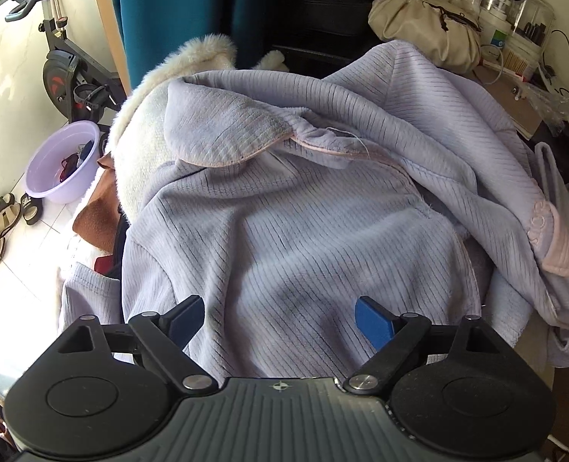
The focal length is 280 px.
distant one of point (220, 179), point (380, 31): point (380, 31)
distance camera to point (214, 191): 18.6 centimetres
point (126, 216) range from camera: 25.9 centimetres
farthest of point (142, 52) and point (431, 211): point (142, 52)
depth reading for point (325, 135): 17.0 centimetres
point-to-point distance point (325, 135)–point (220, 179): 7.5 centimetres
